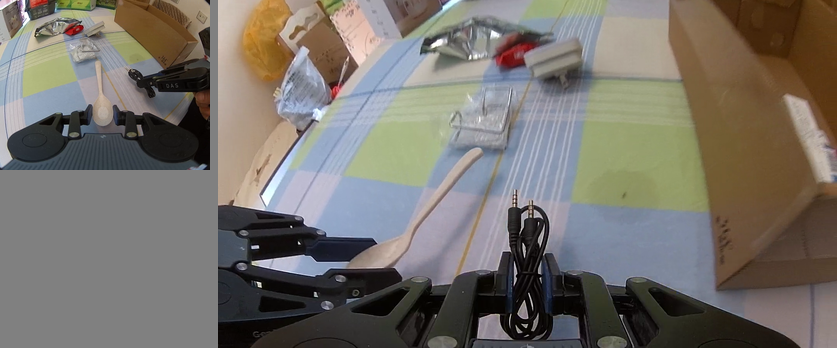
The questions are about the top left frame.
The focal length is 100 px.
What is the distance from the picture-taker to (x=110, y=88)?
0.219m

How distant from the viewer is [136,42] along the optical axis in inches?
13.06

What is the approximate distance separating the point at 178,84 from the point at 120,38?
0.936 feet

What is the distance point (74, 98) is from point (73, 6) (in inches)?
21.97

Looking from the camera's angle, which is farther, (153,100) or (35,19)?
(35,19)

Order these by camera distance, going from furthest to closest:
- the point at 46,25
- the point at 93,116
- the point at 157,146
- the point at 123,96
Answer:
the point at 46,25 → the point at 123,96 → the point at 93,116 → the point at 157,146

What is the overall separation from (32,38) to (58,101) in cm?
30.4

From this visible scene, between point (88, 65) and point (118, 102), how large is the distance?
11.9 centimetres

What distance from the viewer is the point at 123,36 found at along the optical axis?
34.3cm

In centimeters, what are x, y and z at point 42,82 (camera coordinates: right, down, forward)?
(-14.6, -0.2, 20.4)

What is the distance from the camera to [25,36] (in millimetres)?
292

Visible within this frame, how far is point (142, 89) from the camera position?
227mm

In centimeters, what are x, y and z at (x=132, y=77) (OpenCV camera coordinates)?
(6.6, -1.4, 21.1)

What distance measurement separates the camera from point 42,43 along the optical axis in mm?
274

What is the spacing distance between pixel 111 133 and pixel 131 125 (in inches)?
4.55

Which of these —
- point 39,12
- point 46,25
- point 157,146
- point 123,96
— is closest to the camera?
point 157,146

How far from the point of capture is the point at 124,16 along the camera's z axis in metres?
0.330

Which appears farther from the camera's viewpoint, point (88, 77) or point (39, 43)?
point (39, 43)

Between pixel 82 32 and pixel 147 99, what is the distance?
30.8cm

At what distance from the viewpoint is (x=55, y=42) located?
28.2 cm

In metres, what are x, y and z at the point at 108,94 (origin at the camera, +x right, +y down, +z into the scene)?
(0.011, 0.025, 0.210)

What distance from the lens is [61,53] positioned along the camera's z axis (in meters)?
0.258

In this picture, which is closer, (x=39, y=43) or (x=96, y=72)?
(x=96, y=72)
